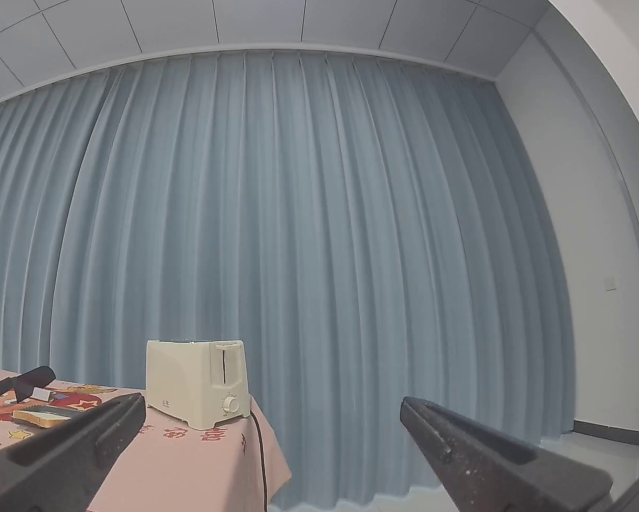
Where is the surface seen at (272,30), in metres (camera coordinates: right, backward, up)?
(-0.269, -1.572, 1.592)

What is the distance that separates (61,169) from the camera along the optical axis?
1.211 m

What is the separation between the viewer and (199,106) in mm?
1503

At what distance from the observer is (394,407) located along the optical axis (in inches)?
48.58

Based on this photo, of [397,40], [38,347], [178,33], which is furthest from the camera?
[397,40]

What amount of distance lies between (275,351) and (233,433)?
815mm

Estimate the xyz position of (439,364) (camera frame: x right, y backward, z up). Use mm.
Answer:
(622, -1292, -536)

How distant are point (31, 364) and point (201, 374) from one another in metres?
1.436

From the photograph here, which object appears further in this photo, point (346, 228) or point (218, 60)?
point (218, 60)

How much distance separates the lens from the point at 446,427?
74 mm

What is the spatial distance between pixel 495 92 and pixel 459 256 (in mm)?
1688

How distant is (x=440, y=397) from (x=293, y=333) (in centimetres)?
82.5

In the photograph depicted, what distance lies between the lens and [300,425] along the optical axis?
113.6 cm

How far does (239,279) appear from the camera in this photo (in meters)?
1.237

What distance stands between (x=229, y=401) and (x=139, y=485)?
0.243 meters

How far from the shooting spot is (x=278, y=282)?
4.181ft

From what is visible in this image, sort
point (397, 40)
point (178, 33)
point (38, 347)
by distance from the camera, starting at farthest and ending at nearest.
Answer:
point (397, 40)
point (178, 33)
point (38, 347)

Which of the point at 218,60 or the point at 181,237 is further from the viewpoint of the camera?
the point at 218,60

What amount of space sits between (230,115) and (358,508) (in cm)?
230.1

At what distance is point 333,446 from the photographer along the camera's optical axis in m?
1.140

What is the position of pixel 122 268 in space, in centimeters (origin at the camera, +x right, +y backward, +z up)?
(-97.7, -113.7, -5.7)

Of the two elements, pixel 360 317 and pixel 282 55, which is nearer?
pixel 360 317

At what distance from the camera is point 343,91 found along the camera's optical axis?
1.671 metres
